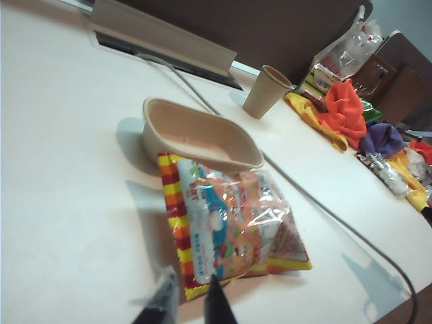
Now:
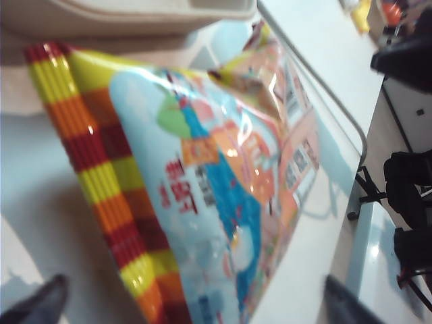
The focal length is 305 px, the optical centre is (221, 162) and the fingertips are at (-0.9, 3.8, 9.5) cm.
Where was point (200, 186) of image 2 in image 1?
[200, 191]
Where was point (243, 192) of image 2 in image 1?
[219, 198]
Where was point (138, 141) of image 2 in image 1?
[182, 176]
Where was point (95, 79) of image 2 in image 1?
[174, 160]
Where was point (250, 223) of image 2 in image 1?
[221, 211]
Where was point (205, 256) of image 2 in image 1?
[199, 217]
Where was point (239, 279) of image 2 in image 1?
[214, 234]
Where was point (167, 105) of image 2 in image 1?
[193, 168]
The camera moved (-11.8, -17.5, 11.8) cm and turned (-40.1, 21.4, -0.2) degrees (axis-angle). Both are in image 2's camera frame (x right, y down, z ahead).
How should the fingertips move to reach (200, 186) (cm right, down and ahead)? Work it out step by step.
Match in image 1: (200, 191)
Lens distortion: small
Corrected for the turn = (200, 191) rotated by (40.1, -21.4, 0.2) degrees = (51, -64)
Parallax in y = -64 - 186 = -250 px
Pixels from centre = -64 - 162 = -226 px
Depth = (focal length * move down - pixels from centre * move ahead) / parallax = (305 * (-17.5) - (-226) * 11.8) / (-250) = (-5337.5 - (-2666.8)) / (-250) = -2670.7 / (-250) = 10.7 cm
Right of the camera = (x - centre x) * depth / focal length = (200 - 221) * 10.7 / 305 = -0.7 cm
Down from the camera = (y - centre y) * depth / focal length = (186 - 162) * 10.7 / 305 = 0.8 cm
Offset = (right, down, depth) - fingertips = (-0.7, 0.8, 10.7) - (-0.9, 3.8, 9.5) = (0.2, -3.0, 1.2) cm
If I closed now, would that point be between the fingertips? no
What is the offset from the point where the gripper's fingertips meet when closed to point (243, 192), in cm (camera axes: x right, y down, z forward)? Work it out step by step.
Match in image 1: (219, 198)
Lens distortion: small
Corrected for the turn = (219, 198) rotated by (40.1, -21.4, 0.2) degrees = (81, -50)
Parallax in y = -50 - 192 = -242 px
Pixels from centre = -50 - 162 = -212 px
Depth = (focal length * move down - pixels from centre * move ahead) / parallax = (305 * (-17.5) - (-212) * 11.8) / (-242) = (-5337.5 - (-2501.6)) / (-242) = -2835.9 / (-242) = 11.7 cm
Right of the camera = (x - centre x) * depth / focal length = (243 - 221) * 11.7 / 305 = 0.8 cm
Down from the camera = (y - centre y) * depth / focal length = (192 - 162) * 11.7 / 305 = 1.2 cm
Offset = (right, down, depth) - fingertips = (0.8, 1.2, 11.7) - (-0.9, 3.8, 9.5) = (1.7, -2.6, 2.2) cm
If I closed now, would that point be between the fingertips? no
